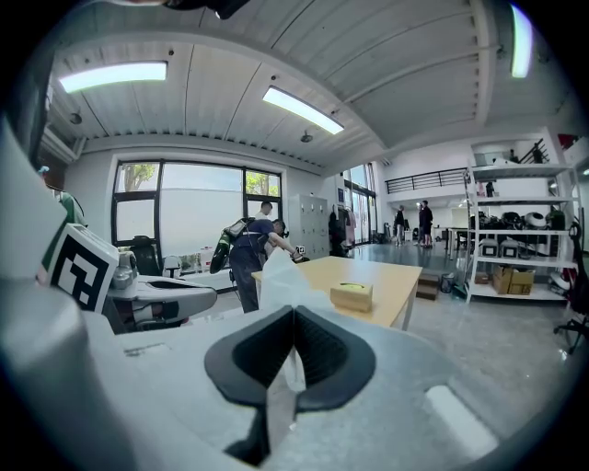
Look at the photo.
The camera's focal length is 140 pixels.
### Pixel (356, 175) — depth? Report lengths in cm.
About 476.6 cm.

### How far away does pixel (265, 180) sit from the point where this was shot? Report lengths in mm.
About 2941 mm.

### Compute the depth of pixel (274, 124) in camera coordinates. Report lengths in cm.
It's 181.3 cm away.

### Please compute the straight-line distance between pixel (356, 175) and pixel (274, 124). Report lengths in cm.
approx 398.1 cm

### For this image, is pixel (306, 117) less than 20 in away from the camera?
no

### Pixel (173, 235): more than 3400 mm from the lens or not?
no

